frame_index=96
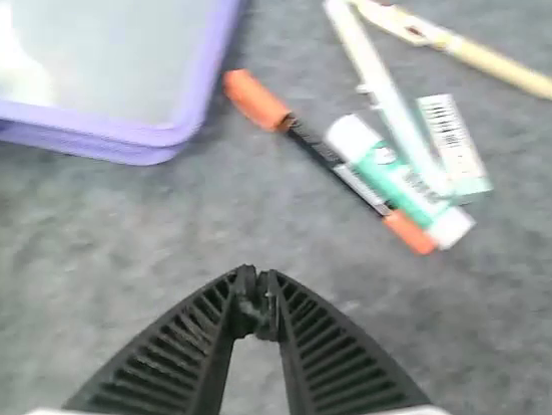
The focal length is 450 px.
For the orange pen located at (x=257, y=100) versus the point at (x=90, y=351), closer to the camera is the point at (x=90, y=351).
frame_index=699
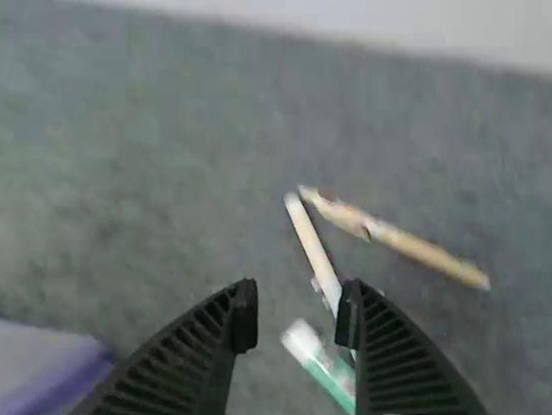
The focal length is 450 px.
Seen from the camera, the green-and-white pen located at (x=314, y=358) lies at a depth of 10.7 inches.
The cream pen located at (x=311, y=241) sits 11.7 inches from the camera.
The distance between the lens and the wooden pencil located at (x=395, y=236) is 12.2 inches.
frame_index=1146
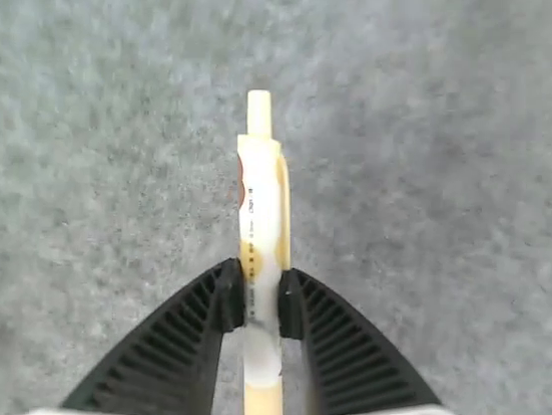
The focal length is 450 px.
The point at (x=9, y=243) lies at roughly 6.9 inches from the camera.
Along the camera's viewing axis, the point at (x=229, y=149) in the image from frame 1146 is 7.3 inches out.
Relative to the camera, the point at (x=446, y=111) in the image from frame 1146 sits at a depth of 7.8 inches.
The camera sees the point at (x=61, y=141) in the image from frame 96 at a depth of 9.2 inches.
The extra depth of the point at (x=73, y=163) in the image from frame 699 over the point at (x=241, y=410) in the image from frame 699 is 2.5 inches.
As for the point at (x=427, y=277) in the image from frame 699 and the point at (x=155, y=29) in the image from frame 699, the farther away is the point at (x=155, y=29) in the image from frame 699.
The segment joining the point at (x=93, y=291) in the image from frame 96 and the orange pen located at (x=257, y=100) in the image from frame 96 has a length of 4.9 inches.
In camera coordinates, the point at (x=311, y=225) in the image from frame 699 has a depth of 12.0 inches.
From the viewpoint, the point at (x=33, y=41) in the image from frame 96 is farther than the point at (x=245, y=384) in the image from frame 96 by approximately 3.0 inches.
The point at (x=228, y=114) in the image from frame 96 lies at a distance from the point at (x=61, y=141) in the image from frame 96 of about 3.4 inches.
